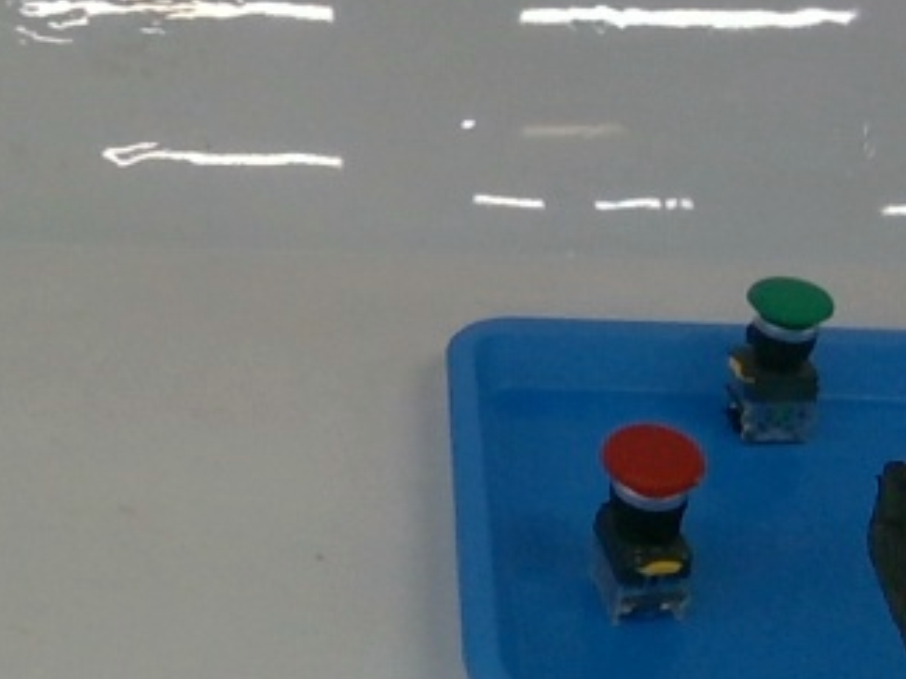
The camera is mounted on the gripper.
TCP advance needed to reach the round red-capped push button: 25 centimeters
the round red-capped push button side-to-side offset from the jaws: 12 centimeters right
